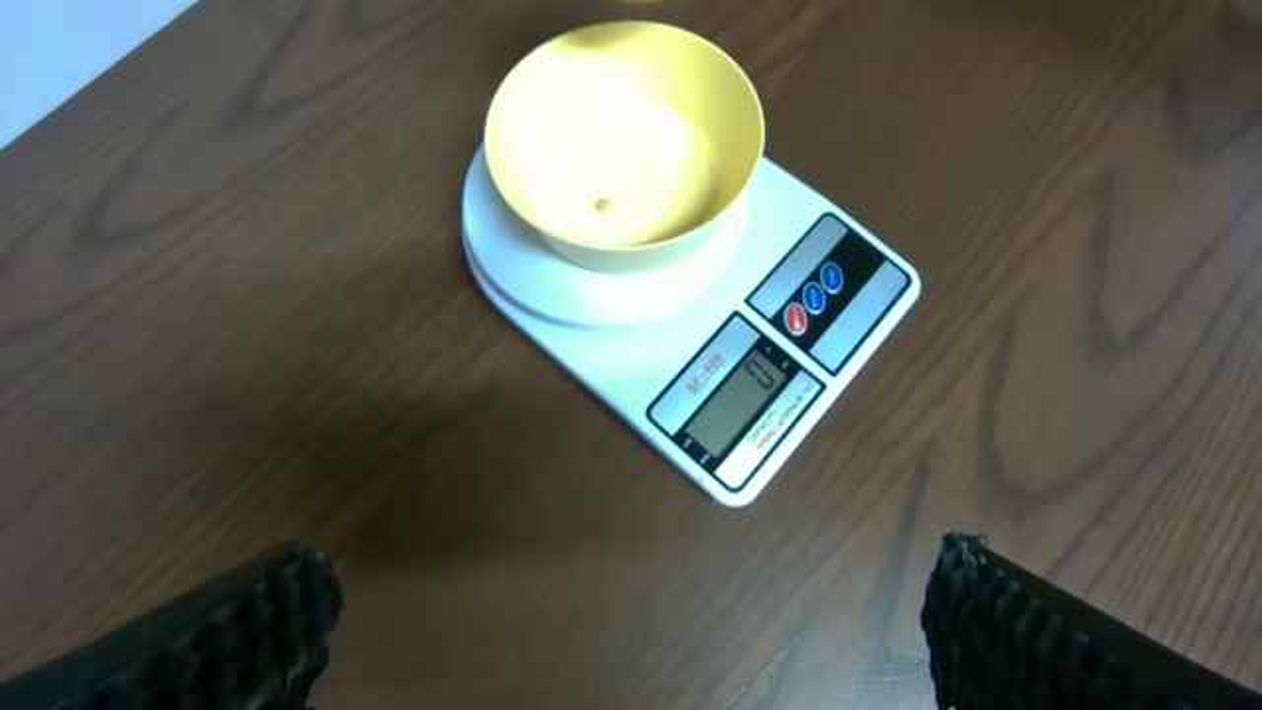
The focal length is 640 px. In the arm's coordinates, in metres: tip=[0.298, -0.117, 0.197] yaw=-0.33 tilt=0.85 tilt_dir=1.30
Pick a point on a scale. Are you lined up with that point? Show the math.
Scale: at (720, 344)
Going straight down, the gripper lands at: (661, 605)
Error right in the image ≈ 0.029 m
Error up in the image ≈ 0.115 m
Image right, in the arm's axes = (cos(yaw), sin(yaw)) = (cos(-0.33), sin(-0.33)) = (0.946, -0.324)
Image up, in the arm's axes = (-sin(yaw), cos(yaw)) = (0.324, 0.946)
Move = error right × image right + error up × image up = 0.029 × (0.946, -0.324) + 0.115 × (0.324, 0.946) = (0.065, 0.099) m
Goal = tip + move = (0.298, -0.117) + (0.065, 0.099) = (0.363, -0.018) m
Length of the move = √(0.065² + 0.099²) = 0.118 m
Lined up (within 0.02 m)? 0.118 ≥ 0.02, so no
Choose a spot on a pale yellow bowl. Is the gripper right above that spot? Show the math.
Pale yellow bowl: at (624, 119)
Going straight down, the gripper lands at: (661, 605)
Error right in the image ≈ -0.016 m
Error up in the image ≈ 0.222 m
Image right, in the arm's axes = (cos(yaw), sin(yaw)) = (cos(-0.33), sin(-0.33)) = (0.946, -0.324)
Image up, in the arm's axes = (-sin(yaw), cos(yaw)) = (0.324, 0.946)
Move = error right × image right + error up × image up = -0.016 × (0.946, -0.324) + 0.222 × (0.324, 0.946) = (0.057, 0.215) m
Goal = tip + move = (0.298, -0.117) + (0.057, 0.215) = (0.355, 0.098) m
Length of the move = √(0.057² + 0.215²) = 0.222 m
Lined up (within 0.02 m)? 0.222 ≥ 0.02, so no
